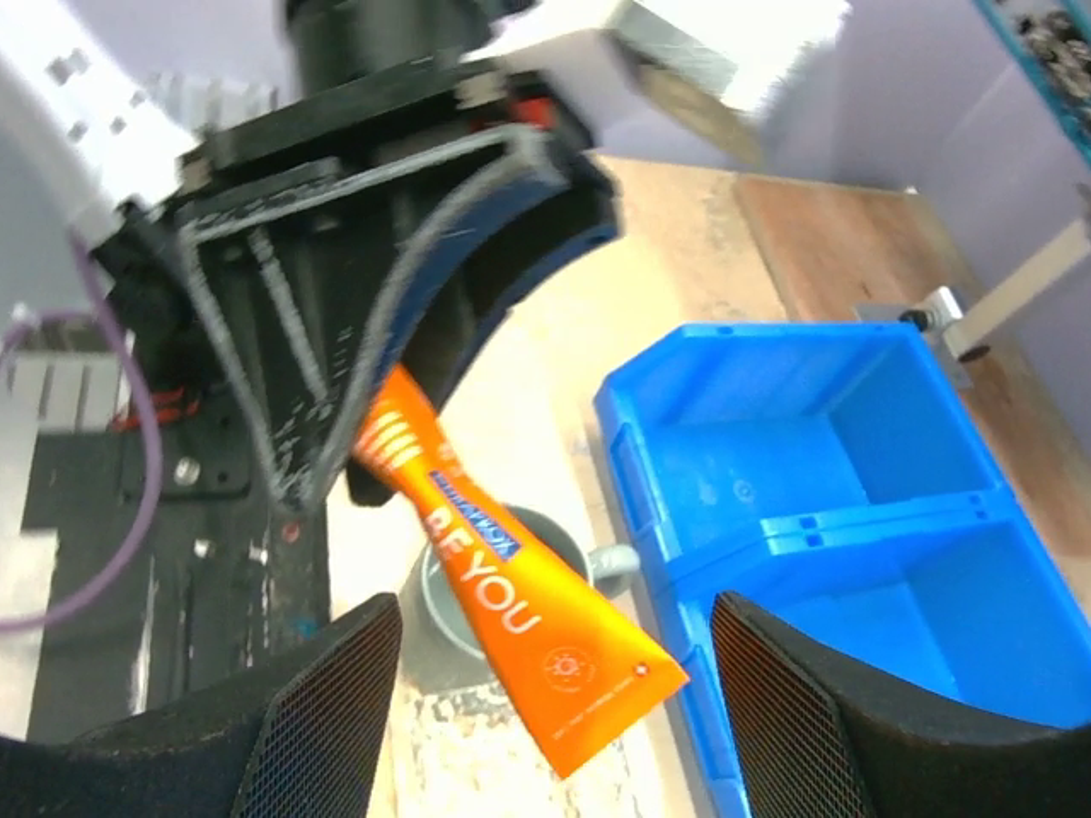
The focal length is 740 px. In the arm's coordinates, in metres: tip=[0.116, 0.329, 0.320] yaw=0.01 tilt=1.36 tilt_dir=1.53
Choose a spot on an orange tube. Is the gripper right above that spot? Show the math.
Orange tube: at (583, 668)
Where the gripper would land: (491, 693)
Gap right in the picture ~ 0.023 m
Gap up in the picture ~ 0.005 m
Picture right, in the arm's axes = (cos(yaw), sin(yaw)) = (cos(0.01), sin(0.01)) = (1.000, 0.010)
Picture up, in the arm's axes = (-sin(yaw), cos(yaw)) = (-0.010, 1.000)
Move = gap right * picture right + gap up * picture up = 0.023 * (1.000, 0.010) + 0.005 * (-0.010, 1.000) = (0.023, 0.005) m
Goal = tip + move = (0.116, 0.329) + (0.023, 0.005) = (0.139, 0.334) m
Distance to move = sqrt(0.023**2 + 0.005**2) = 0.024 m
Lined up (within 0.02 m)? 0.024 >= 0.02, so no
